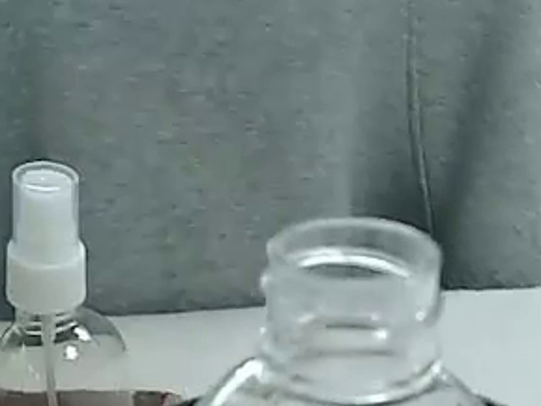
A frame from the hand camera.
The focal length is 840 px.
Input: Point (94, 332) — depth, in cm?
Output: 27.3 cm
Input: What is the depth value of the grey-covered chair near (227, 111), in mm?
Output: 452 mm
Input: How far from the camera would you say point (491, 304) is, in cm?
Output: 47.9 cm
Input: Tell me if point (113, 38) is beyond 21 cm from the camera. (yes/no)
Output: yes
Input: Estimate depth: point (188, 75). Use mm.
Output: 447 mm
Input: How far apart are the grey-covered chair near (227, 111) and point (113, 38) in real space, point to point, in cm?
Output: 6.4 cm
